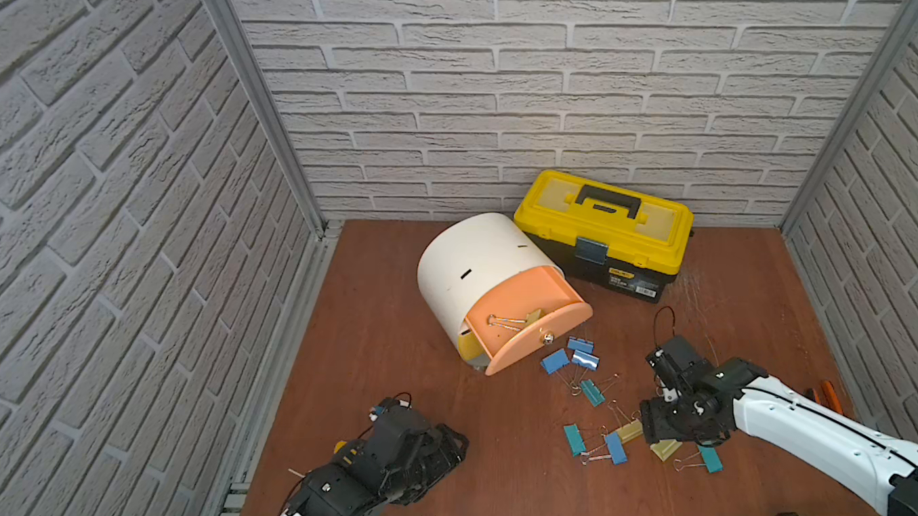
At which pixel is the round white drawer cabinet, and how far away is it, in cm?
(468, 254), 89.6 cm
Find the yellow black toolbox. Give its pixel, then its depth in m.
(633, 245), 0.978 m
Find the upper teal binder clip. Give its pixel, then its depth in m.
(592, 391), 0.940 m
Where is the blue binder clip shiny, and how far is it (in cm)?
(587, 360), 97.9 cm
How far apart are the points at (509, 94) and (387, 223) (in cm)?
46.9
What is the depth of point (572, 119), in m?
1.035
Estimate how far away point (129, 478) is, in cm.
68.3
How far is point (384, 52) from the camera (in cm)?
93.0
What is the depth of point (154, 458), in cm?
72.5
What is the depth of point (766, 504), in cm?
81.9
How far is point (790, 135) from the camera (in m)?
1.070
